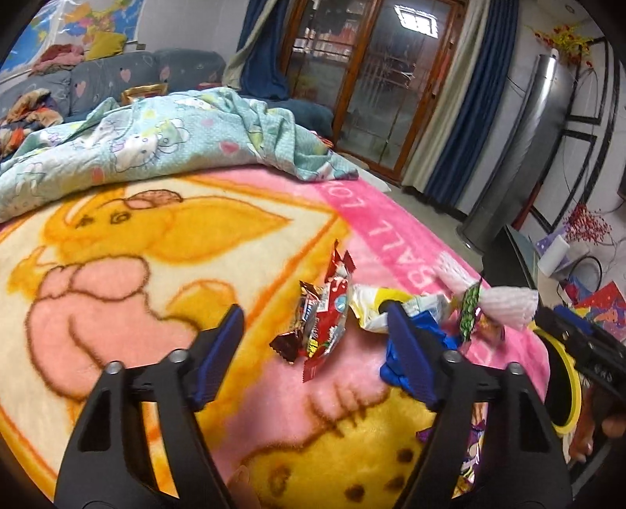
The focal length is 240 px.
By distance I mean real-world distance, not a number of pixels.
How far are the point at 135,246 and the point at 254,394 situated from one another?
0.578ft

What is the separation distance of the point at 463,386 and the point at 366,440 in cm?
10.3

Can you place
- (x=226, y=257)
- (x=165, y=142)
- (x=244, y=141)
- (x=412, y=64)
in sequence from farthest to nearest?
1. (x=412, y=64)
2. (x=244, y=141)
3. (x=165, y=142)
4. (x=226, y=257)

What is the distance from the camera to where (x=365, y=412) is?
0.134 meters

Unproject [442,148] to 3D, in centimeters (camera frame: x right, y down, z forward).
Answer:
(104.6, -80.9, 162.0)

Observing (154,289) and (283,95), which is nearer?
(154,289)

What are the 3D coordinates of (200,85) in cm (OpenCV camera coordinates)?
(-116.2, -170.3, 188.1)

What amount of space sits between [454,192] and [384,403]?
2.145 m

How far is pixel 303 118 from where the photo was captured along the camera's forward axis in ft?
5.396

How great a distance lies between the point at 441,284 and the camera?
26.4cm

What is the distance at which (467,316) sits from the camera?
16.4cm

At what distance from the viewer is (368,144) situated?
2286 millimetres

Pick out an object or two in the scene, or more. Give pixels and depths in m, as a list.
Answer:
- red wrapper (326, 313): 0.165 m

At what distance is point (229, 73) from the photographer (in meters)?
1.772

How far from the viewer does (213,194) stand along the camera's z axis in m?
0.288

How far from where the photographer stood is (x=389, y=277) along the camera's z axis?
25.1 centimetres

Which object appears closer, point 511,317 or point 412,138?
point 511,317

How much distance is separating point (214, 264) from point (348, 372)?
0.143m
